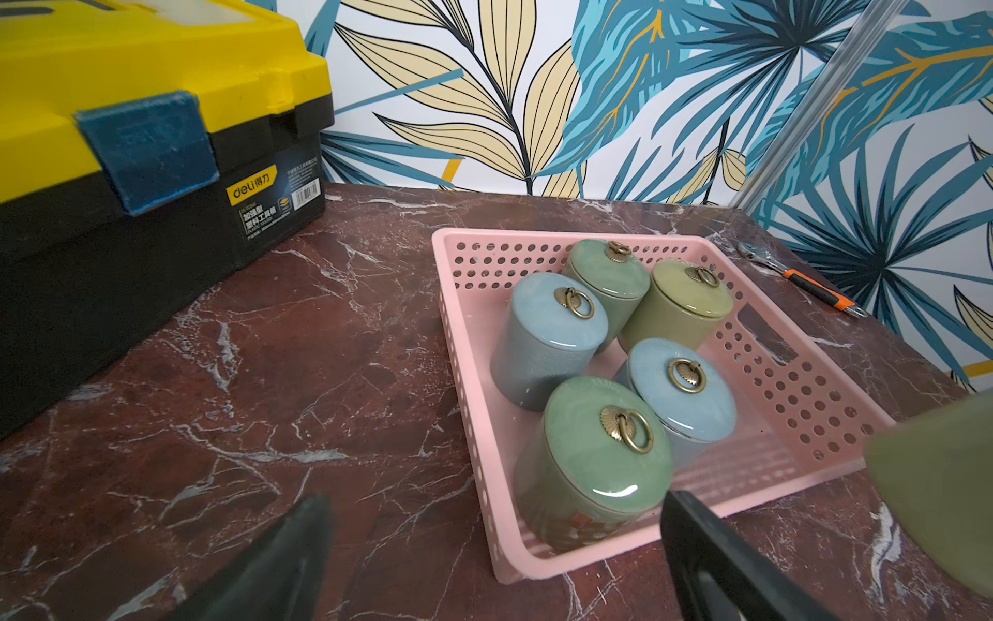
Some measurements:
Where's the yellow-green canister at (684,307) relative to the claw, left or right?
right

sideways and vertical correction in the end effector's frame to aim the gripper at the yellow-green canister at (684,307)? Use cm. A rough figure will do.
17 right / 5 down

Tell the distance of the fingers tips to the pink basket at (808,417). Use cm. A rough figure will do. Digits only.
38

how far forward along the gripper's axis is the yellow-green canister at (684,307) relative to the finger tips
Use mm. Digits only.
221

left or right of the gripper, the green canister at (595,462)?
right

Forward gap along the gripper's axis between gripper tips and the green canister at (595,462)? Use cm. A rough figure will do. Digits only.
7

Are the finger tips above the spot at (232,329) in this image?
no

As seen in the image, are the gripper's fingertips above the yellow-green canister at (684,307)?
no

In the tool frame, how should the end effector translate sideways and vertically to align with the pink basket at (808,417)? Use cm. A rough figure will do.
29 right / 14 down

